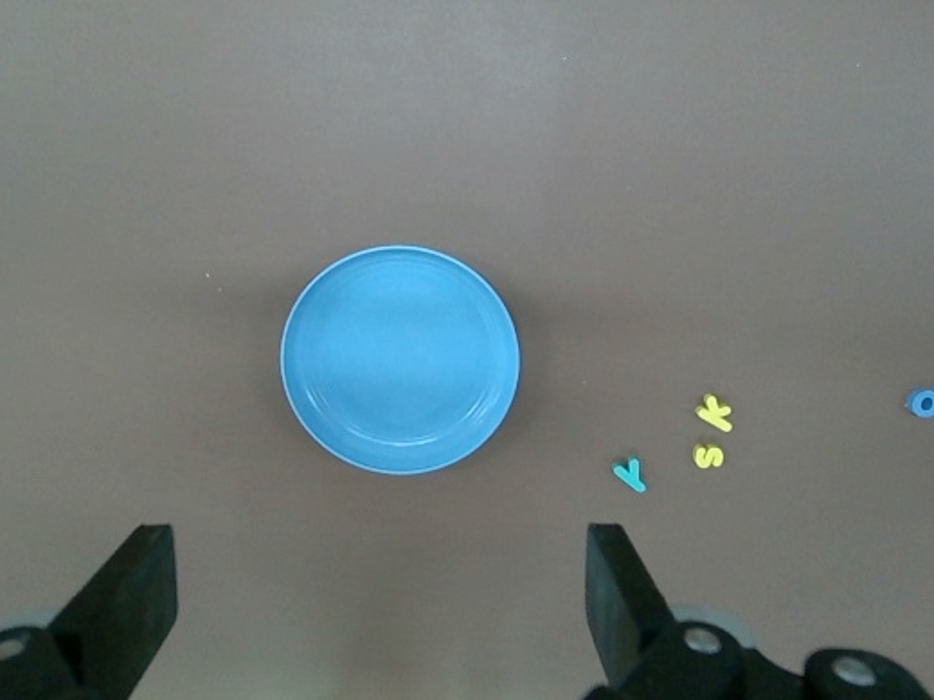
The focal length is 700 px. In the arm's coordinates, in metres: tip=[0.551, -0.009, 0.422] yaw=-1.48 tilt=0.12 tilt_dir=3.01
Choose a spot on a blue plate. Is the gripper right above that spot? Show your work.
Blue plate: at (400, 358)
Where the gripper would land: (427, 248)
Gap right in the picture ≈ -0.025 m
Gap up in the picture ≈ -0.098 m
Picture right, in the arm's axes = (cos(yaw), sin(yaw)) = (cos(-1.48), sin(-1.48)) = (0.091, -0.996)
Picture up, in the arm's axes = (-sin(yaw), cos(yaw)) = (0.996, 0.091)
Move = gap right × picture right + gap up × picture up = -0.025 × (0.091, -0.996) + (-0.098) × (0.996, 0.091) = (-0.100, 0.016) m
New position = tip + move = (0.551, -0.009) + (-0.100, 0.016) = (0.451, 0.007) m
Length of the move = √((-0.100)² + 0.016²) = 0.101 m
Lined up (within 0.02 m)? 0.101 ≥ 0.02, so no
